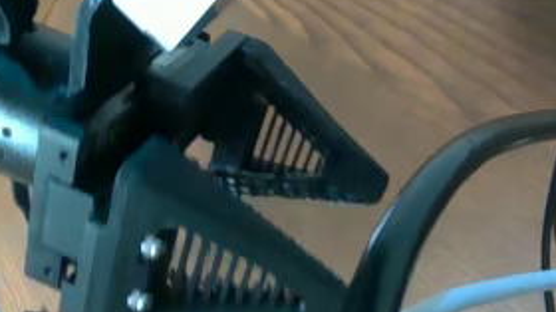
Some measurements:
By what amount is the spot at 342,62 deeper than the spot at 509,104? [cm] 10.4
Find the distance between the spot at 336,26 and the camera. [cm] 51.7
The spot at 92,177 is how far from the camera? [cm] 18.9
